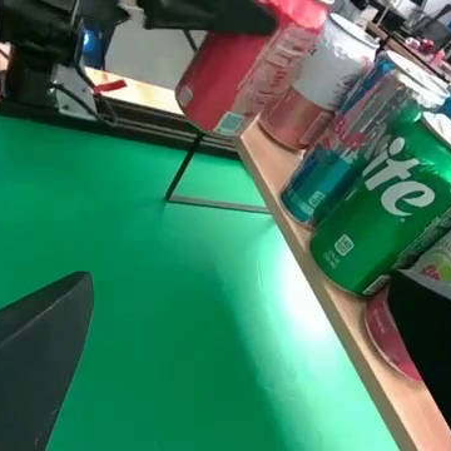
> Suppose the pink-white can at pixel (296, 118) is pushed on its left side, camera view. Does it slide toward the green can at pixel (424, 182)?
Yes
> To move the green can at pixel (424, 182) closer to the middle of the picture, which way would it have to go, right or left?
Left
> To keep a tool well away from the blue can at pixel (396, 93), on which side of the pink-white can at pixel (296, 118) should it wait, right or left in the image?
Left
> If the right side of the image is trimmed away right up to the gripper, is the blue can at pixel (396, 93) removed?
Yes
> When rendering a z-buffer whose values increase with distance from the camera, which has the larger value, the pink-white can at pixel (296, 118) or the green can at pixel (424, 182)?
The pink-white can
